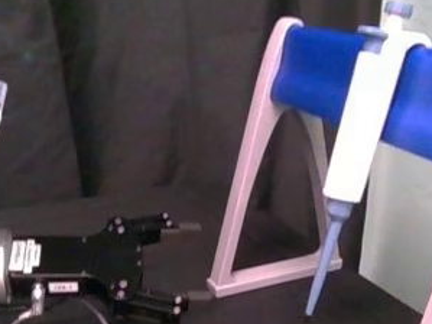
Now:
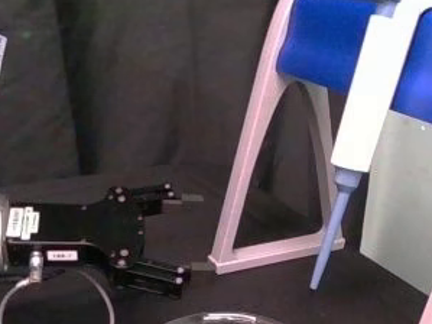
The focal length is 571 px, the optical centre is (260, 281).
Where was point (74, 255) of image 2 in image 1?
[75, 286]
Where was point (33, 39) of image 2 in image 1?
[36, 67]
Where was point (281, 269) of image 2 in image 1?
[279, 290]
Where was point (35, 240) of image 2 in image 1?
[37, 273]
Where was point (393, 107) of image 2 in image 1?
[383, 139]
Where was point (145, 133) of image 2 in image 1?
[145, 155]
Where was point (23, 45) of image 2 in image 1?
[26, 73]
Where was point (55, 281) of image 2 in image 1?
[57, 309]
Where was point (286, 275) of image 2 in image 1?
[285, 295]
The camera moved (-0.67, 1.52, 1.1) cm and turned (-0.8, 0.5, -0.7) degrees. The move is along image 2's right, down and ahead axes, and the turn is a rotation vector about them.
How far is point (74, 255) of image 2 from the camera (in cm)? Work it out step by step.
Match in image 1: (75, 286)
Lens distortion: small
Corrected for the turn = (75, 286) rotated by (0.8, -0.5, 0.7) degrees = (69, 276)
Shift in y = 276 - 255 = 21 px
Pixels from centre = 276 - 281 = -5 px
Depth = (focal length * move down - pixels from centre * move ahead) / shift = (571 * 1.52 - (-5) * 1.1) / 21 = (867.92 - (-5.5)) / 21 = 873.42 / 21 = 41.6 cm
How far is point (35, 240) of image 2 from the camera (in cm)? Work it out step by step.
Match in image 1: (37, 273)
Lens distortion: small
Corrected for the turn = (37, 273) rotated by (0.8, -0.5, 0.7) degrees = (31, 262)
Shift in y = 262 - 240 = 22 px
Pixels from centre = 262 - 281 = -19 px
Depth = (focal length * move down - pixels from centre * move ahead) / shift = (571 * 1.52 - (-19) * 1.1) / 22 = (867.92 - (-20.9)) / 22 = 888.82 / 22 = 40.4 cm
